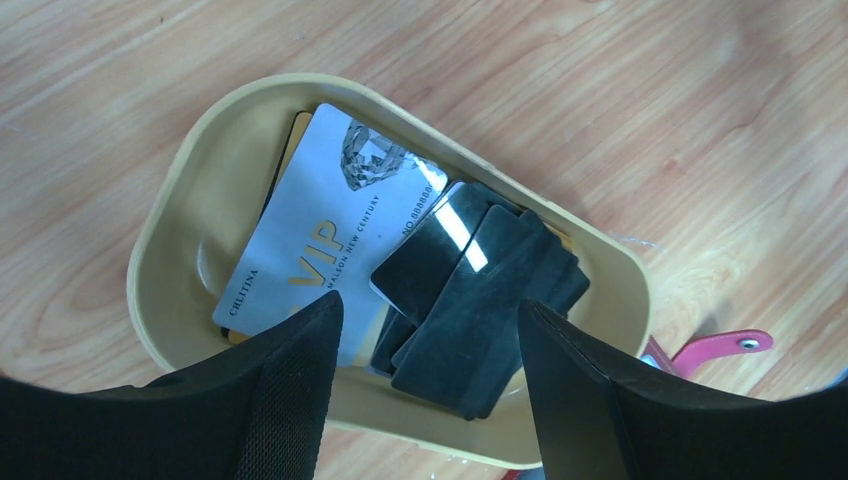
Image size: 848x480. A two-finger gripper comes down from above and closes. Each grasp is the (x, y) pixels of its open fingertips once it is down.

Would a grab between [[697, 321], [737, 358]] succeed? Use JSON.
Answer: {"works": true}

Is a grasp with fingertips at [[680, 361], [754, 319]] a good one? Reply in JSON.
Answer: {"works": false, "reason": "slips"}

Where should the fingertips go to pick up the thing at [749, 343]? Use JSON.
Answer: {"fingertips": [[710, 312], [728, 361]]}

